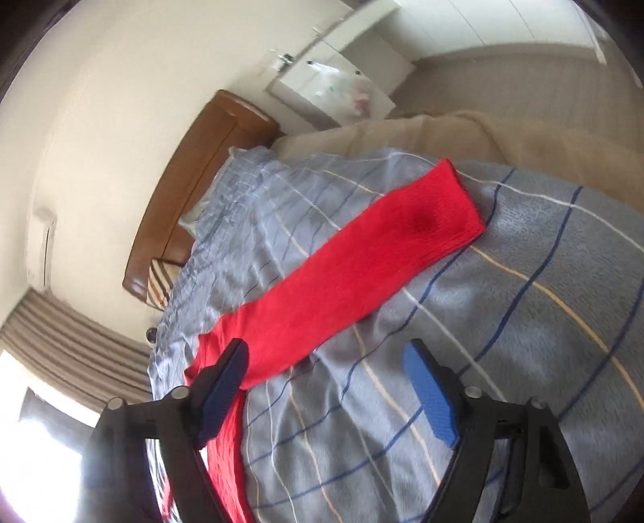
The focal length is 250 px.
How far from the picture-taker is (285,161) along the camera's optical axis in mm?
695

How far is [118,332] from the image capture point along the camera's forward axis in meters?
1.868

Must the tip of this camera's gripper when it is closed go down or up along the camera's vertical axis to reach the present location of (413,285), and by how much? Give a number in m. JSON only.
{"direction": "up", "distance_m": 0.031}

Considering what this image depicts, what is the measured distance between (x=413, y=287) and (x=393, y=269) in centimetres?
2.2

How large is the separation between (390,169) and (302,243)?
136mm

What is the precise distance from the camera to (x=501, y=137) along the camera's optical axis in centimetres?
15.3

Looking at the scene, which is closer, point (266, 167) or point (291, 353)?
point (291, 353)

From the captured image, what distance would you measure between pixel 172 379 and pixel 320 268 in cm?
91.5

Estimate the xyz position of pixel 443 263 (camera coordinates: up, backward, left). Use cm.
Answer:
(0.8, -14.1, -7.3)

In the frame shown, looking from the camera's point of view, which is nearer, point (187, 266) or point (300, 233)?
point (300, 233)

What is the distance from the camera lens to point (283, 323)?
0.812 ft

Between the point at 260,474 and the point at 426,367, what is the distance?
222 millimetres

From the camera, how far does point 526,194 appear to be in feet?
0.344

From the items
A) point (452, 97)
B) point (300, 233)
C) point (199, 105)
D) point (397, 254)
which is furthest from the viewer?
point (199, 105)

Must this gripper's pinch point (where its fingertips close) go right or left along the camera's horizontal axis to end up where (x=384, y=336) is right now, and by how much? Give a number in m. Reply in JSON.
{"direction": "right", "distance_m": 0.037}

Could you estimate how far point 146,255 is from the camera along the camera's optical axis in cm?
156.7

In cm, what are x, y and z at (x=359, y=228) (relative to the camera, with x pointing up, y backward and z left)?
(4.0, -20.4, -2.9)

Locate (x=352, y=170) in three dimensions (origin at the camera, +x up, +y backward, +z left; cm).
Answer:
(12.2, -26.7, -3.1)

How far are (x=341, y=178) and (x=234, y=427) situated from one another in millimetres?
327

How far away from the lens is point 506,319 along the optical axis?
94mm

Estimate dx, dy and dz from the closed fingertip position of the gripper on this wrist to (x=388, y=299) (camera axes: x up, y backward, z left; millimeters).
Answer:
(20, -37, -42)

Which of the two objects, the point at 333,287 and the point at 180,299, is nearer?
the point at 333,287

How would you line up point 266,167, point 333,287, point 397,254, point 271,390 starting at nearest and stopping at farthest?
point 397,254, point 333,287, point 271,390, point 266,167

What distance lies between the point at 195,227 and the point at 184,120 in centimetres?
82.3

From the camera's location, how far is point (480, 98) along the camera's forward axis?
33.77 inches

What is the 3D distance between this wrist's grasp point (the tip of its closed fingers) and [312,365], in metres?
0.090

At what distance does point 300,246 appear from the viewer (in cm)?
29.9
